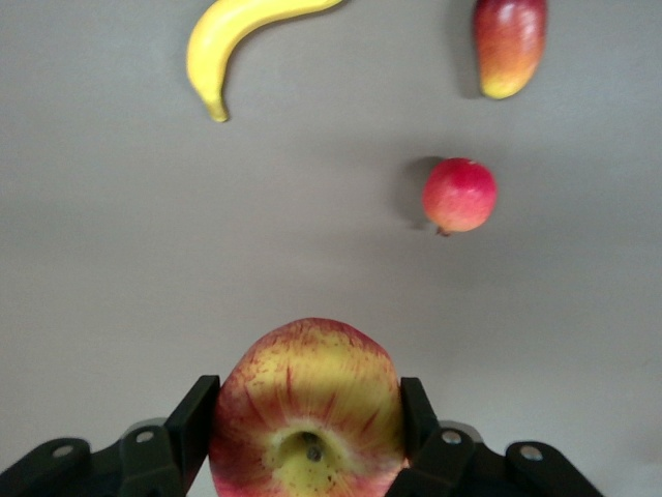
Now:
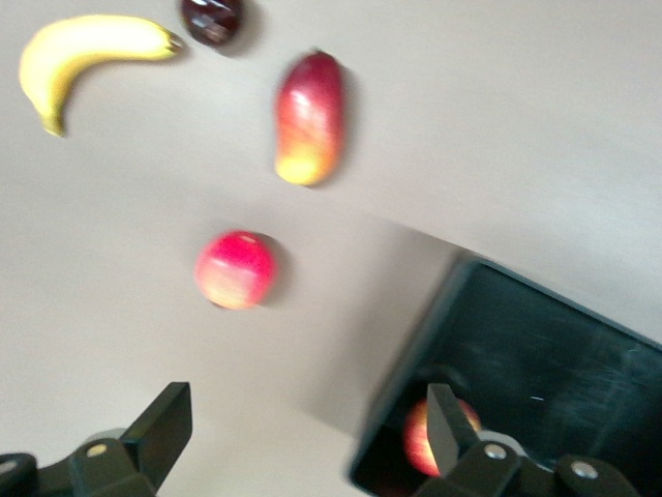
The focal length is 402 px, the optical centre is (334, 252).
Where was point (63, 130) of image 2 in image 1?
[224, 114]
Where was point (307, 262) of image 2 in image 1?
[499, 173]
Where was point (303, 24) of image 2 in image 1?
out of view
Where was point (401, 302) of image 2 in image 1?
[587, 183]
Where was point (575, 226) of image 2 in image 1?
out of view
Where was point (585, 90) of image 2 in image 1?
out of view
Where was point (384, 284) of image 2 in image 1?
[570, 172]
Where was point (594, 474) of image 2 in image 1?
on the gripper
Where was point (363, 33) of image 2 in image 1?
out of view
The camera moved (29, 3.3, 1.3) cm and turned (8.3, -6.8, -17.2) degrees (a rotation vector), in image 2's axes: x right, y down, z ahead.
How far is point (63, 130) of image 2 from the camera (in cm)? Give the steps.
Same point in image 1: (224, 114)
Lens distortion: small
Without the rotation = (224, 114) rotated by (-8.3, 6.8, 17.2) degrees = (311, 160)
Disparity in x = 311 − 63 = 248 px
Pixels from centre = 311 − 334 = -23 px
Depth = (focal length × move right − pixels from centre × move ahead) ÷ disparity = (402 × 29 − (-23) × 1.3) ÷ 248 = (11658 − (-29.9)) ÷ 248 = 11687.9 ÷ 248 = 47.1 cm
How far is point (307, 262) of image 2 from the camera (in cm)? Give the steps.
Same point in image 1: (499, 173)
Lens distortion: small
Without the rotation = (499, 173) rotated by (-8.3, 6.8, 17.2) degrees = (564, 290)
Disparity in x = 564 − 307 = 257 px
Pixels from centre = 564 − 334 = 230 px
Depth = (focal length × move right − pixels from centre × move ahead) ÷ disparity = (402 × 29 − 230 × 1.3) ÷ 257 = (11658 − 299) ÷ 257 = 11359 ÷ 257 = 44.2 cm
